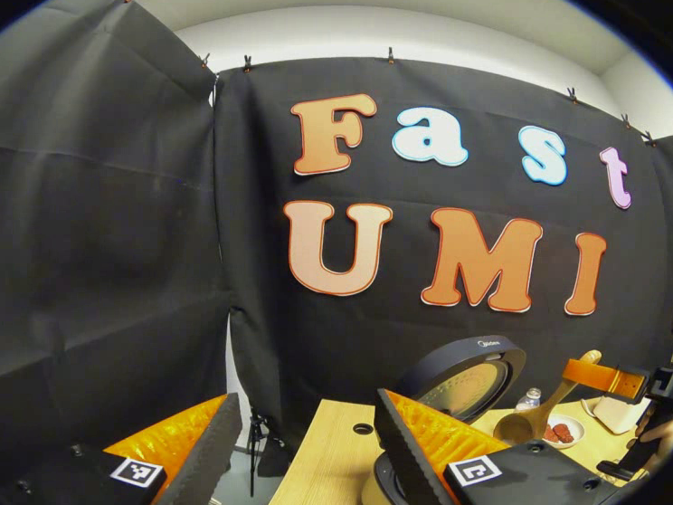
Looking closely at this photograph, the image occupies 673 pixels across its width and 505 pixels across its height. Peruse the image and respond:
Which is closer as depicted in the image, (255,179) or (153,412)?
(153,412)

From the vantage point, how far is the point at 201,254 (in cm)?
81.9

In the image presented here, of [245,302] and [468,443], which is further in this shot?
[245,302]

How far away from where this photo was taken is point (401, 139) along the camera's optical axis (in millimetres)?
832

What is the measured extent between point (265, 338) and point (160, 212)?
613 mm

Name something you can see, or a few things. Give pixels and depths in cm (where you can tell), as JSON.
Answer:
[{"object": "round dark lid", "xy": [467, 379], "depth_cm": 34.8}, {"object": "wooden spoon", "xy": [521, 424]}]

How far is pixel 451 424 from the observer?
3.84 inches

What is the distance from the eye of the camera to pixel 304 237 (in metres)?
0.898

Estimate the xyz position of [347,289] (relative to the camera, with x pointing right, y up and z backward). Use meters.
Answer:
(0.035, -0.125, -0.866)

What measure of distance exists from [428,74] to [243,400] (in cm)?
155.9

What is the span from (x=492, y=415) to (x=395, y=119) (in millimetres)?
1115

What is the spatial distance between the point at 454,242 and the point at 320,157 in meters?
0.502

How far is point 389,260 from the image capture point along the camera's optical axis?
83.1cm

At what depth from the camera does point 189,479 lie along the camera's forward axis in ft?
0.186

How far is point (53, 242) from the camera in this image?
0.319 metres

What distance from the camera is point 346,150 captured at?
2.831 ft

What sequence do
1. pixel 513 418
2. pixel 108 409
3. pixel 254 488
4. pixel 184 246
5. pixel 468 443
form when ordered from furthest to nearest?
pixel 254 488
pixel 184 246
pixel 108 409
pixel 513 418
pixel 468 443

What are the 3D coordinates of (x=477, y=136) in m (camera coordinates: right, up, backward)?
(0.463, 0.428, -0.787)
